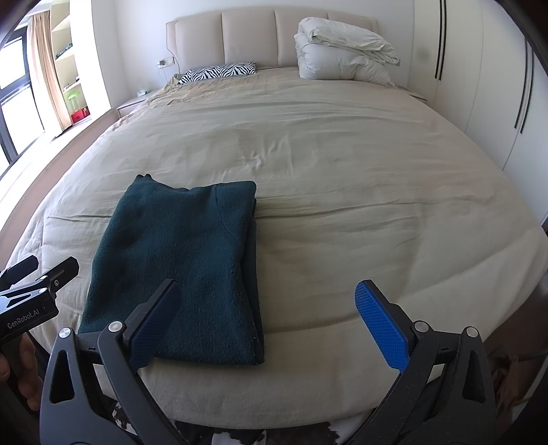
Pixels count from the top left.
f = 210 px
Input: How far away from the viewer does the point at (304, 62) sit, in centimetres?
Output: 113.1 cm
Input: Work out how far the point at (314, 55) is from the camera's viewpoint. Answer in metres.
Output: 1.026 m
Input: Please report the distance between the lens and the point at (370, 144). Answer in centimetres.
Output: 50.8 cm
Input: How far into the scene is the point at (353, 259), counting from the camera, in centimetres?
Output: 27.8 cm
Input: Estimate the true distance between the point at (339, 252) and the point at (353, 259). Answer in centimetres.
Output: 2.4 cm
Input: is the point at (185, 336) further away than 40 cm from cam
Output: no
